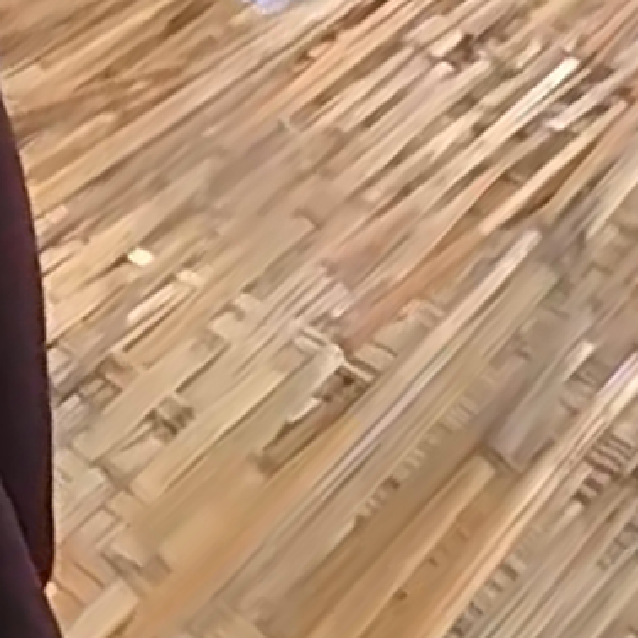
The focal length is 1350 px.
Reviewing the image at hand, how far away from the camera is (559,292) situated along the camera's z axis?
685mm

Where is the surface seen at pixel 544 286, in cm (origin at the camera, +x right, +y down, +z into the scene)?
(11.1, -1.6, 66.8)

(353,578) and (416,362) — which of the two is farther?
(416,362)

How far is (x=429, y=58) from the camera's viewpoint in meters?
0.85

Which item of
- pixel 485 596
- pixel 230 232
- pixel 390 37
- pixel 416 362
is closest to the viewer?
pixel 485 596

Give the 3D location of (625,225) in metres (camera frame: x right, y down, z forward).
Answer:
(0.160, -0.049, 0.705)

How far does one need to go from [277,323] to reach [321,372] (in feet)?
0.15

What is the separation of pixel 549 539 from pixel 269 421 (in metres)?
0.14

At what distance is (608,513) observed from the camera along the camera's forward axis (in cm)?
58.9

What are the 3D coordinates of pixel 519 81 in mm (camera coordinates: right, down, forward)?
(122, -144, 811)

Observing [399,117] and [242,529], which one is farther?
[399,117]

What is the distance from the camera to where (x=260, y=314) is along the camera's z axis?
0.70 metres

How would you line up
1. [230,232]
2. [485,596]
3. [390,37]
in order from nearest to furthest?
[485,596] → [230,232] → [390,37]

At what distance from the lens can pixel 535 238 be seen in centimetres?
70.2

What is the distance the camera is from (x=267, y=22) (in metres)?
0.89

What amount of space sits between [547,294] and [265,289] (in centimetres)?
14.6

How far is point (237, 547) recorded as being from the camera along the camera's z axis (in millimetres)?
602

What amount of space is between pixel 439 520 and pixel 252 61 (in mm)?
376

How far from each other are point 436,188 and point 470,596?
10.31 inches

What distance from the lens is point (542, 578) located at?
1.885ft

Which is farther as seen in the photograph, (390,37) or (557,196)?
(390,37)

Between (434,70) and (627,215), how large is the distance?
0.19m

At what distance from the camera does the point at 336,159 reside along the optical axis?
78.3 centimetres
